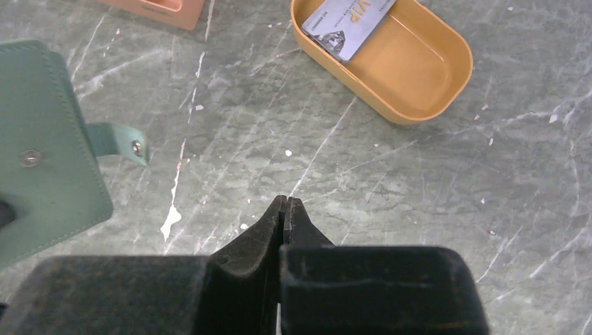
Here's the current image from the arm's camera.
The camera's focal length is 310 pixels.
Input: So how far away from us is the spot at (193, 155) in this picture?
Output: About 0.35 metres.
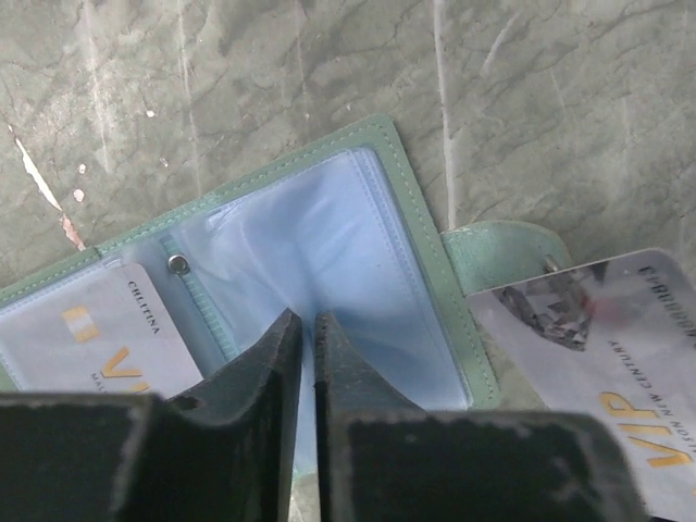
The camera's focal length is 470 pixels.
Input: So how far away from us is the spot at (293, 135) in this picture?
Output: About 0.14 metres.
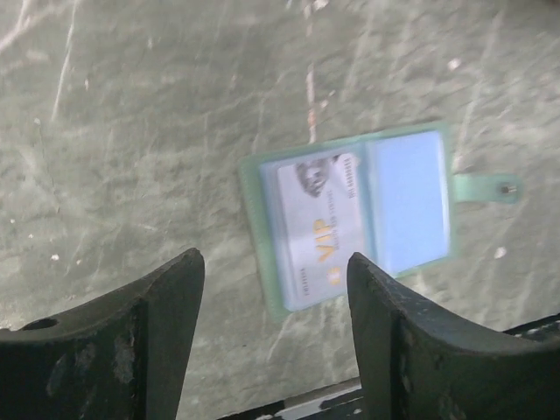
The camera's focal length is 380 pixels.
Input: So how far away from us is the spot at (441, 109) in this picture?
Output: About 0.27 metres.
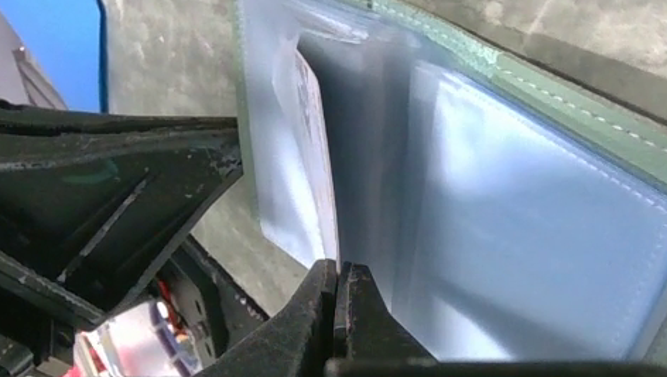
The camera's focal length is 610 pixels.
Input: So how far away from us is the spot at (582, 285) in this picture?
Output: About 0.12 metres.
